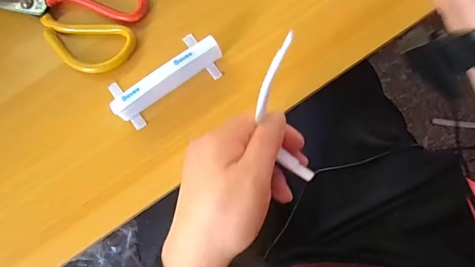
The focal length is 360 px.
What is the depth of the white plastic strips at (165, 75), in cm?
36.4
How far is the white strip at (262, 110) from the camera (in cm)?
25.5
